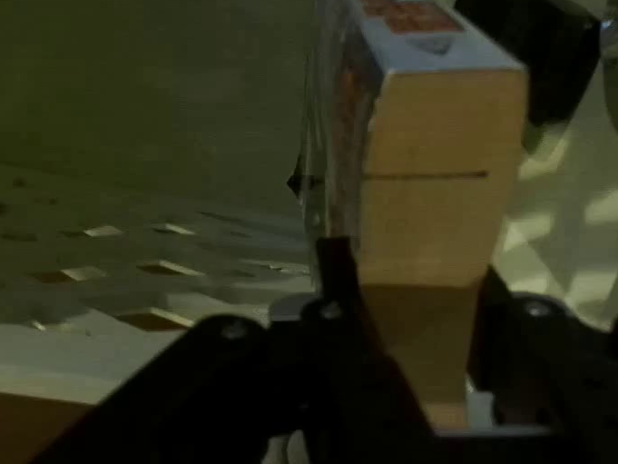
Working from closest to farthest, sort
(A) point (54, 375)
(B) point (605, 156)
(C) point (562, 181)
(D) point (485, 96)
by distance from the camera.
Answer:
(D) point (485, 96)
(A) point (54, 375)
(B) point (605, 156)
(C) point (562, 181)

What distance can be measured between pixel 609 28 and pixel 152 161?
0.966 feet

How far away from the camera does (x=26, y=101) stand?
1.399 ft

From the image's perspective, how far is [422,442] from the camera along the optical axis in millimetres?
87

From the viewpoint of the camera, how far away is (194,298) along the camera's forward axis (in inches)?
13.05

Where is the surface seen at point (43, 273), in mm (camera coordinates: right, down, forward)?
(-127, 20, 315)

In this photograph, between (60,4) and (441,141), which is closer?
(441,141)

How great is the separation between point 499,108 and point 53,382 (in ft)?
0.641

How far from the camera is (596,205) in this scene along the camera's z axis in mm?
285

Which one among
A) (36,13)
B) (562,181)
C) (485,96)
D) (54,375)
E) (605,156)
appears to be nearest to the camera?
(485,96)

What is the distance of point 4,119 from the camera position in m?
0.428

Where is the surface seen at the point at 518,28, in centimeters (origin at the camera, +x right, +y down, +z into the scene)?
(10.5, -10.2, 33.5)

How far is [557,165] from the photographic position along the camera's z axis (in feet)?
1.045

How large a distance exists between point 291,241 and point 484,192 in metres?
0.313

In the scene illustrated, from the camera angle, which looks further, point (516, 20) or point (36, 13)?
point (36, 13)

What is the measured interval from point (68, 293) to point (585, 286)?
0.226 metres

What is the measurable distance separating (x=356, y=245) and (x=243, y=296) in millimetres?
213

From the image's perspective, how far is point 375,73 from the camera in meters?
0.125

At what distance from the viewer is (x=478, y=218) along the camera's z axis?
134 millimetres

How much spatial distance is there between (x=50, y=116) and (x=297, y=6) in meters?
0.179

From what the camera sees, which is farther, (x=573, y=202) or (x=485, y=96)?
(x=573, y=202)

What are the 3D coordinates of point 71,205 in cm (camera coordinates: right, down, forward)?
(-14.7, -1.6, 40.3)

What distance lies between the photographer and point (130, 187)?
456 millimetres
